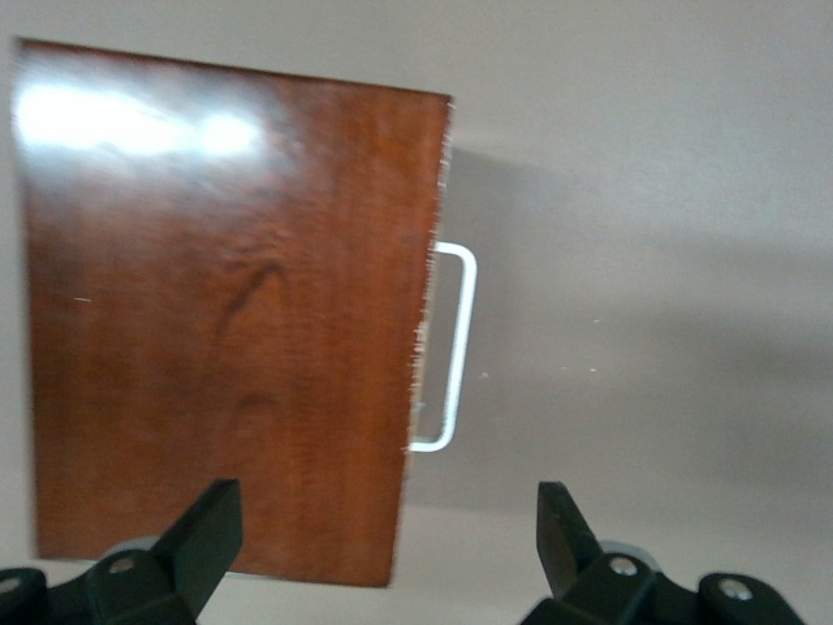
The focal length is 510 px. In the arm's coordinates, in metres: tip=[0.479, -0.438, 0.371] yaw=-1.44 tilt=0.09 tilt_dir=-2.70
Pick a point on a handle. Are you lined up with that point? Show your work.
Handle: pixel (457, 348)
Where the gripper would land: (397, 368)
Error right in the picture ≈ 0.061 m
Error up in the picture ≈ -0.037 m, after correcting for the viewing angle (in raw pixels, the point is above the landing spot)
Picture right, in the arm's axes = (cos(yaw), sin(yaw)) = (cos(-1.44), sin(-1.44)) = (0.130, -0.991)
Picture up, in the arm's axes = (-sin(yaw), cos(yaw)) = (0.991, 0.130)
Move = error right · picture right + error up · picture up = 0.061 · (0.130, -0.991) + (-0.037) · (0.991, 0.130) = (-0.029, -0.065) m
New position = tip + move = (0.479, -0.438) + (-0.029, -0.065) = (0.450, -0.503) m
Distance to move = √((-0.029)² + (-0.065)²) = 0.071 m
Lined up (within 0.02 m)? 0.071 ≥ 0.02, so no
